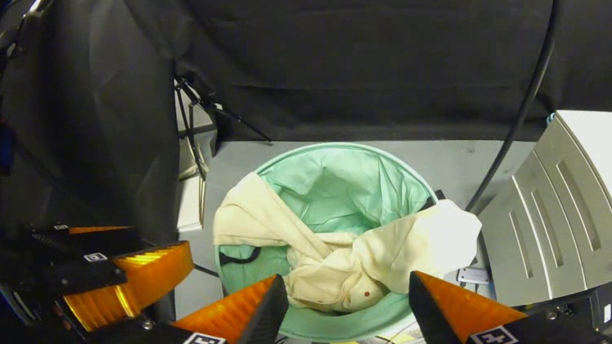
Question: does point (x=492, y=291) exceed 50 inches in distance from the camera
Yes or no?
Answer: No

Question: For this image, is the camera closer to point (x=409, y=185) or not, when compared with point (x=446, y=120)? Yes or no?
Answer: Yes

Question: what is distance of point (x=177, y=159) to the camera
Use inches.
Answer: 44.3 inches

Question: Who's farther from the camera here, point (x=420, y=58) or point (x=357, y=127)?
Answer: Point (x=357, y=127)

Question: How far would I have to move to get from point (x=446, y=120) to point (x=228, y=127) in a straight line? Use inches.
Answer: 38.8 inches

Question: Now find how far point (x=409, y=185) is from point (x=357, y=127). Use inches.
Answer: 25.7 inches

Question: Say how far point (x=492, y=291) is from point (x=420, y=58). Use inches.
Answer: 37.6 inches

